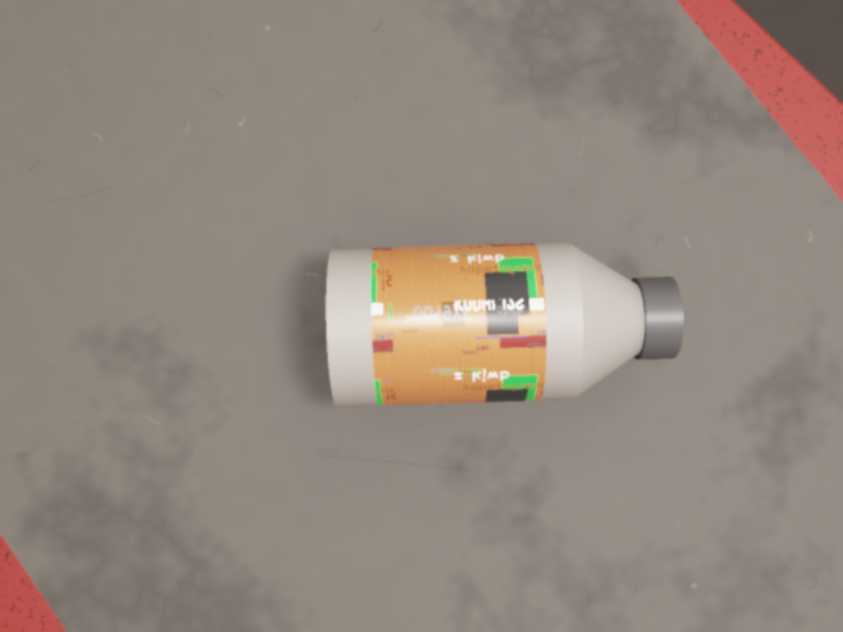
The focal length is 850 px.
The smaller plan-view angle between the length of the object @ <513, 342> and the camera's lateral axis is 2°.
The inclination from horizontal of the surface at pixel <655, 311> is 3°.
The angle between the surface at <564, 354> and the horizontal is 29°.
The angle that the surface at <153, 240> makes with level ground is 0°.
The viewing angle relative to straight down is 6°.
